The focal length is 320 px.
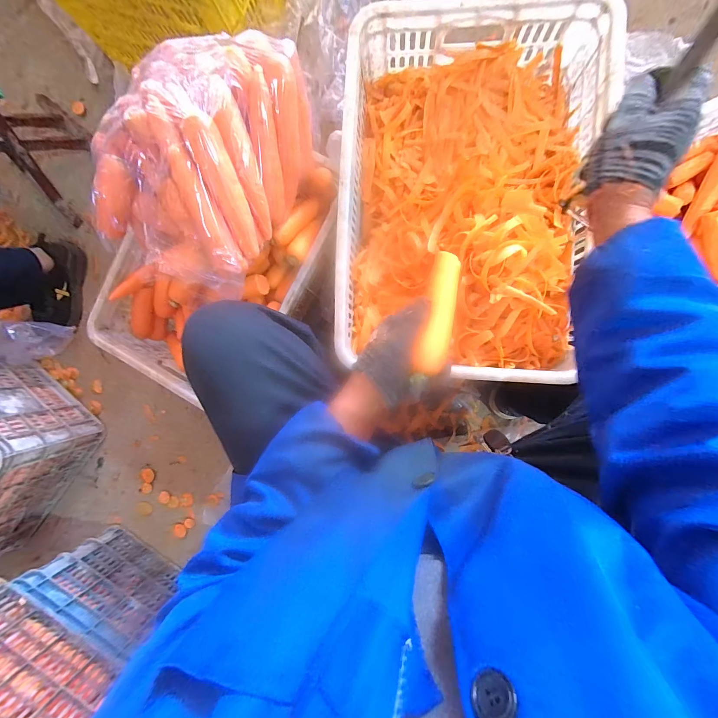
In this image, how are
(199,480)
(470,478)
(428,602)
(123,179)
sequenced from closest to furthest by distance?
(428,602) → (470,478) → (123,179) → (199,480)

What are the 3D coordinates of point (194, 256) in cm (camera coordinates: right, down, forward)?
(-24.5, -15.3, 48.4)

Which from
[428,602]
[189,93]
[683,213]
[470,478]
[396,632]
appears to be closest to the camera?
[396,632]

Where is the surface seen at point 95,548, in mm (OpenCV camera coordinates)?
(-715, 514, 882)

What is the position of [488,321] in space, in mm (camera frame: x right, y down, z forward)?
(232, -68, 579)

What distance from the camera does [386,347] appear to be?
358 mm

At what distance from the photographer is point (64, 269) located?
894mm

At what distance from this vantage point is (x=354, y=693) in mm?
152

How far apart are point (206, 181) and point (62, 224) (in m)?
0.873

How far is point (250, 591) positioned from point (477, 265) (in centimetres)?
54.0

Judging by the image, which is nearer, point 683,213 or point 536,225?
point 536,225

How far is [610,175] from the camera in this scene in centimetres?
31.7

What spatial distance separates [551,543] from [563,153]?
0.659 m

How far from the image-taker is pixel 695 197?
62.1cm

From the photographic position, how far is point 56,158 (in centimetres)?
94.2

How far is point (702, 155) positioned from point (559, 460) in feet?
2.302

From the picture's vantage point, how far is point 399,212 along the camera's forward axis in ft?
2.096

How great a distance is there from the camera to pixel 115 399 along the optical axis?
0.949 metres

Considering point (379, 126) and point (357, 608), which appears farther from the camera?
point (379, 126)

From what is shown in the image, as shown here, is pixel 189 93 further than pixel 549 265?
No

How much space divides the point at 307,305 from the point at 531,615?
63.8 centimetres

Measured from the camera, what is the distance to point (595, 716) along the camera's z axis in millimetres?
128

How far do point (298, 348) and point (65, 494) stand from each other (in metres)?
1.017
